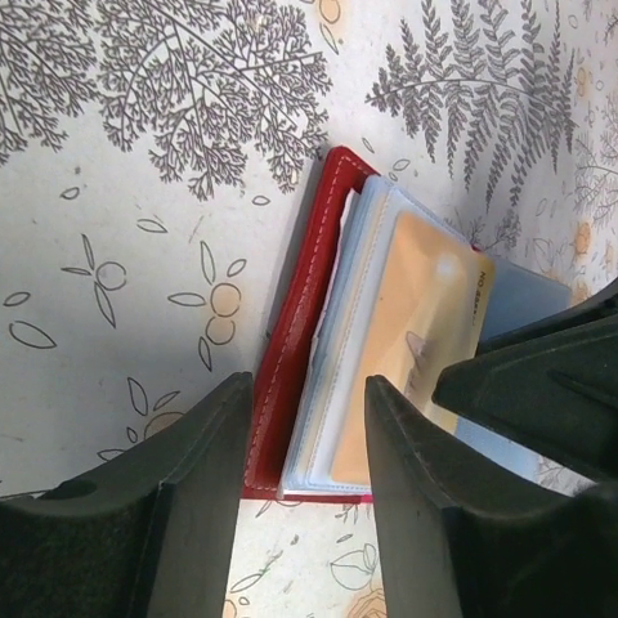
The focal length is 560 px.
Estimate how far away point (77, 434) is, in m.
0.123
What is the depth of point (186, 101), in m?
0.132
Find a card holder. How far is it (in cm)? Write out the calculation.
Position in the image: (301, 296)
Opposite edges: (247, 497), (352, 153)
Size in the image = √((352 − 247)² + (497 − 153)²) = 360 px
True size ≈ 10.5 cm
Distance = focal length × true size ÷ size in the image = 560 × 10.5 ÷ 360 = 16.3 cm
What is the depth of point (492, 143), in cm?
22.8
